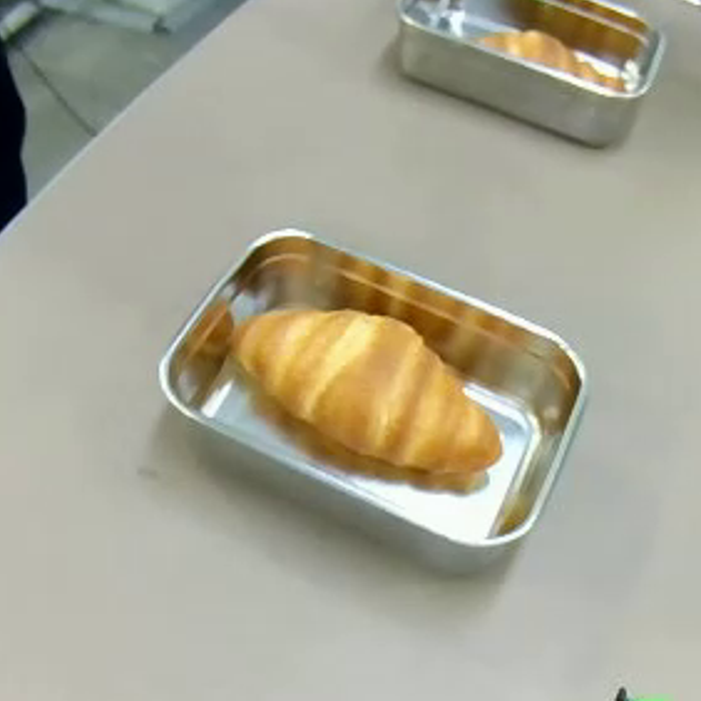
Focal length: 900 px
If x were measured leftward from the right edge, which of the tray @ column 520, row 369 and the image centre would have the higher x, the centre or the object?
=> the centre
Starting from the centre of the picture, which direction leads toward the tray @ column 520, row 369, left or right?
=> right
